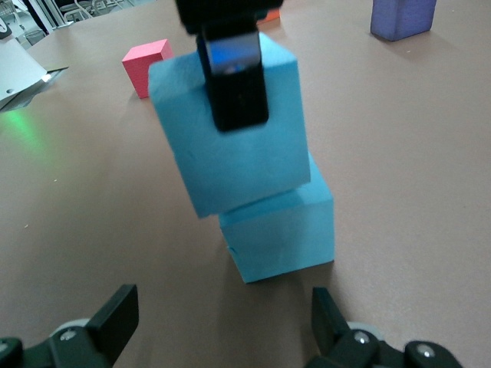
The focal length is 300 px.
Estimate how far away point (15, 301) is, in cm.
22.6
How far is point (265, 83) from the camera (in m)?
0.109
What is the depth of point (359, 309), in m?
0.170
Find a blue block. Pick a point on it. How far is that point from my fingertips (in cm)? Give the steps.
Where the fingertips would meet: pixel (227, 293), depth ≈ 16.4 cm
Blue block: pixel (280, 234), depth ≈ 17.1 cm
Ahead = object depth − fingertip depth = 17.1 − 16.4 = 0.7 cm
Right of the fingertips ≈ 3.0 cm
Down from the fingertips ≈ -3.2 cm
Total distance = √(ahead² + right² + down²) = √(0.7² + 3.0² + (-3.2)²) = 4.4 cm
